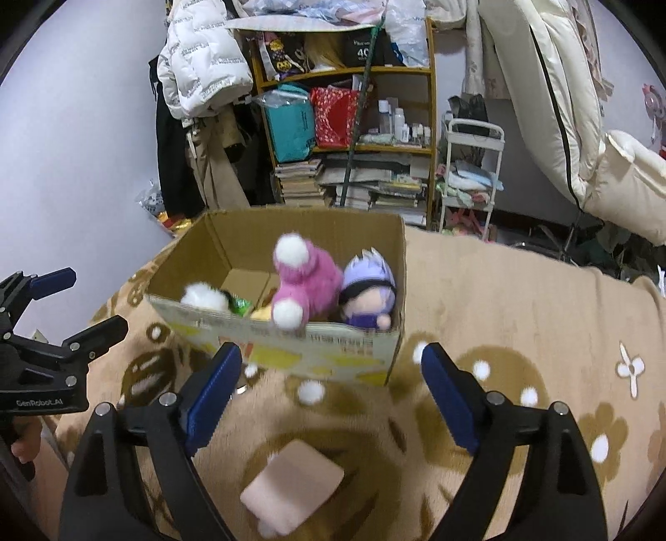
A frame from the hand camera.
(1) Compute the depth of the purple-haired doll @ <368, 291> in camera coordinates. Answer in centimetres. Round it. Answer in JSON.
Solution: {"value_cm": 23}
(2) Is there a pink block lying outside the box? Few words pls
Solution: Yes, there is.
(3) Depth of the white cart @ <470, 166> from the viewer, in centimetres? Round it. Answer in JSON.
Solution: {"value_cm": 84}
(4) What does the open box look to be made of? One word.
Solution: Cardboard
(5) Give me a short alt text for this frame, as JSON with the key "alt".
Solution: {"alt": "Gripper view of an open box of soft toys on a patterned beige blanket, with cluttered shelves behind"}
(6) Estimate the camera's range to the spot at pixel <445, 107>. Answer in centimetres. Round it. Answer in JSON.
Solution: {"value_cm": 90}
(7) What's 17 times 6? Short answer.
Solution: It's 102.
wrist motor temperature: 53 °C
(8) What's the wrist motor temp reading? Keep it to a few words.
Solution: 53 °C
